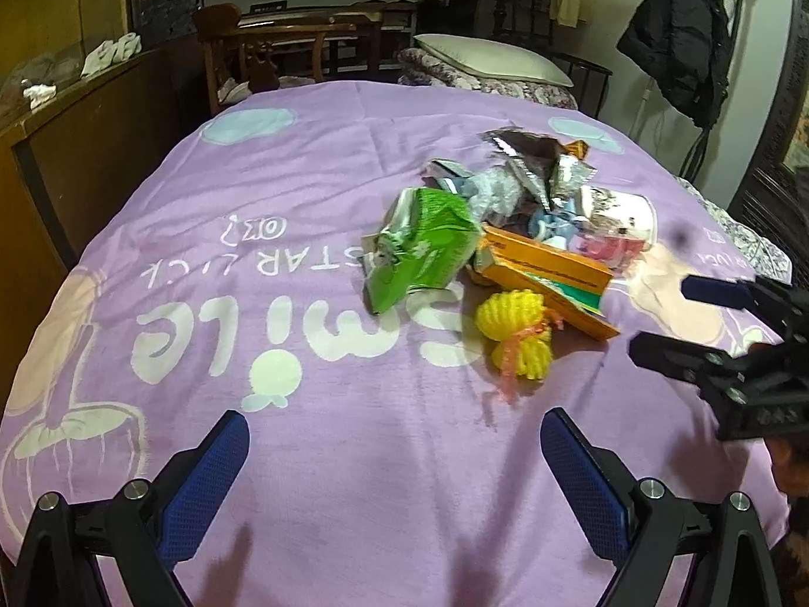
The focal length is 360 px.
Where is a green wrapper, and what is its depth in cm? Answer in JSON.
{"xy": [429, 235], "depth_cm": 20.9}
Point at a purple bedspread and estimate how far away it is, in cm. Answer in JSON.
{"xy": [396, 525], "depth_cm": 15.6}
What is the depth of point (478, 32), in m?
2.116
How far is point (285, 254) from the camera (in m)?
0.274
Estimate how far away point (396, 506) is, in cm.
16.2
